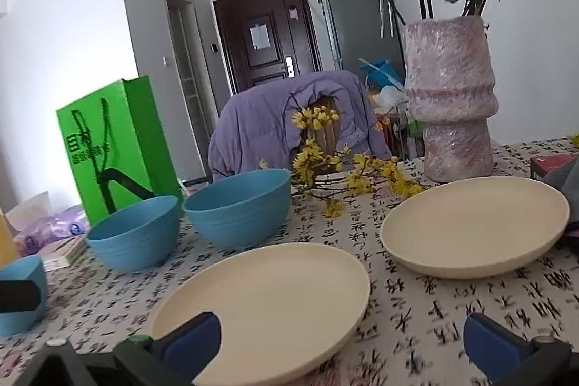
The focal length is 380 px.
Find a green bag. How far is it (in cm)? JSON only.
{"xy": [111, 129], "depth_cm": 53.8}
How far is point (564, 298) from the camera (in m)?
0.27
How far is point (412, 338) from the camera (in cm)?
27.6
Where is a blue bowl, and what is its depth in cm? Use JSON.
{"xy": [239, 210], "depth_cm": 42.5}
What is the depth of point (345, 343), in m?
0.26
